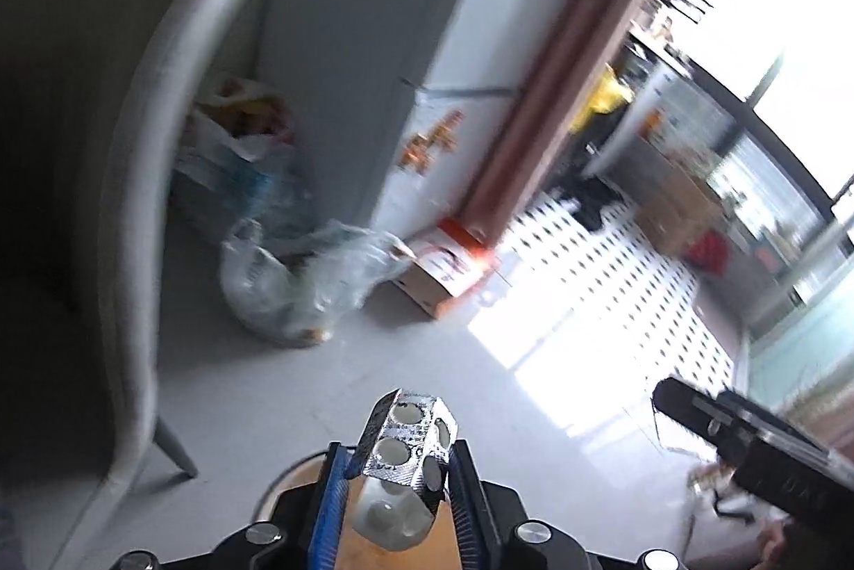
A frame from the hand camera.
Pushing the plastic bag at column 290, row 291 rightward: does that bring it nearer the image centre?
yes
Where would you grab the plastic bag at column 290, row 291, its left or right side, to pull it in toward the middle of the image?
right
